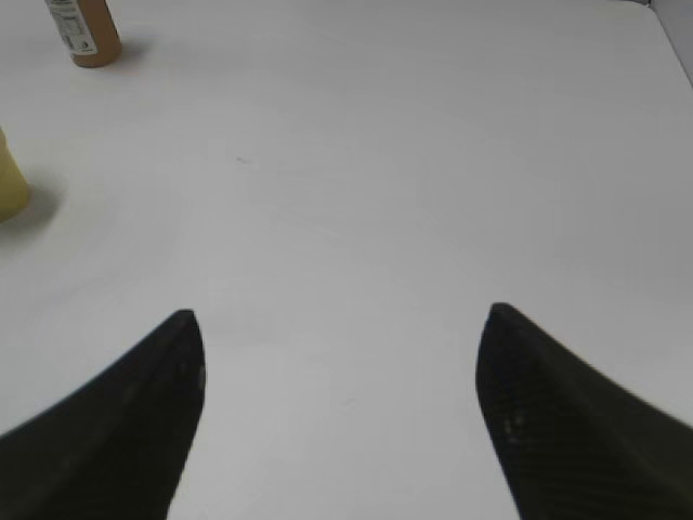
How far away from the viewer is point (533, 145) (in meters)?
0.456

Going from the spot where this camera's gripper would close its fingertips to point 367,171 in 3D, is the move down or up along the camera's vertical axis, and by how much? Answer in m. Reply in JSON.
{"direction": "up", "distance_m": 0.083}

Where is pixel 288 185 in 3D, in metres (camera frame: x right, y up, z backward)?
(-0.049, 0.045, -0.433)

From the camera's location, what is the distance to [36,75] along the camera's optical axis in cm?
53.0

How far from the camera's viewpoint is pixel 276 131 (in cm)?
47.4

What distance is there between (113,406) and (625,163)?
0.457 metres

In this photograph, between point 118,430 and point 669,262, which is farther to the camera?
point 669,262

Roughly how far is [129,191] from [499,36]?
1.301 ft

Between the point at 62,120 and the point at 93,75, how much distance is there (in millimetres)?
68

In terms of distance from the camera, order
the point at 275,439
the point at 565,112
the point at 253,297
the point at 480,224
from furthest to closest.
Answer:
the point at 565,112
the point at 480,224
the point at 253,297
the point at 275,439

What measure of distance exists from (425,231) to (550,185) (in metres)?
0.113

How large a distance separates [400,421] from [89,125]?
0.378 meters

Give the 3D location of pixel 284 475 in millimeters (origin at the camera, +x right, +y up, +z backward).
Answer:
(-36, -131, -299)

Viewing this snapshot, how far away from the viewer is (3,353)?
0.347 metres

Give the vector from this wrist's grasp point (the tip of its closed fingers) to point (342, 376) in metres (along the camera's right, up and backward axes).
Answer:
(-0.003, -0.060, -0.212)

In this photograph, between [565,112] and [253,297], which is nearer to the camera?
[253,297]

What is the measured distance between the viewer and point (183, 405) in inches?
4.07

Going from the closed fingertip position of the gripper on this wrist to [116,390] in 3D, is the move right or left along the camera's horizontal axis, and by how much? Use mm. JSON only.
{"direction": "left", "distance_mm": 35}

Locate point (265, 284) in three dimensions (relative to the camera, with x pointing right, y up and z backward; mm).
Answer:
(-59, -31, -376)

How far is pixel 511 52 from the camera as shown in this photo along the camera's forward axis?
53.9cm

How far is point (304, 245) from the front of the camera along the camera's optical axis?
0.396m

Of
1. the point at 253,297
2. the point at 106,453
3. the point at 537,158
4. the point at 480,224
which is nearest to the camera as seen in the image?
the point at 106,453

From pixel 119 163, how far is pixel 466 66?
0.336 m

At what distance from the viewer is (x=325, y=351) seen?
0.344m

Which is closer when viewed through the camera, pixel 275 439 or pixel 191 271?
pixel 275 439

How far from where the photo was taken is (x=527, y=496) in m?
0.100

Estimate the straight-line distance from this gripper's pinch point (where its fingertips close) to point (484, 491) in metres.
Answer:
0.218
